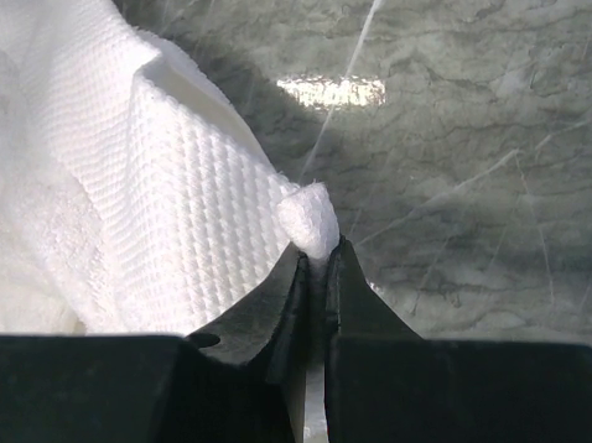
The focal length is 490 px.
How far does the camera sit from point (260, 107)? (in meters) Approximately 0.241 meters.
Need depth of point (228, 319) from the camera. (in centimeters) Approximately 8.8 centimeters.
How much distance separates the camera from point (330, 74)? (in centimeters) Approximately 22.6 centimeters.
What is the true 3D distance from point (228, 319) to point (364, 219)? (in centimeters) Approximately 15.0 centimeters.
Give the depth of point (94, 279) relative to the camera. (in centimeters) Approximately 23.4 centimeters.
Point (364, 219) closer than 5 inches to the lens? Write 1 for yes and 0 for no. 0
